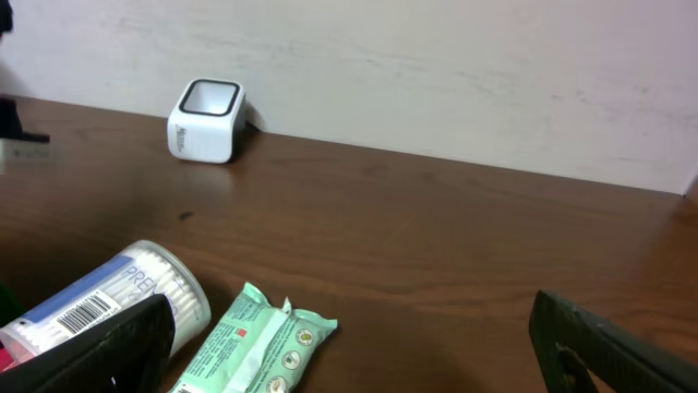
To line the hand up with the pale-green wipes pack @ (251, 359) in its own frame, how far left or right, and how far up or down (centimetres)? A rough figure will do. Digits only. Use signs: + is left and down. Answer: (6, 12)
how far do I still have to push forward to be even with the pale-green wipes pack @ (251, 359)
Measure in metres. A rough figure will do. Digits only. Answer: 0.09
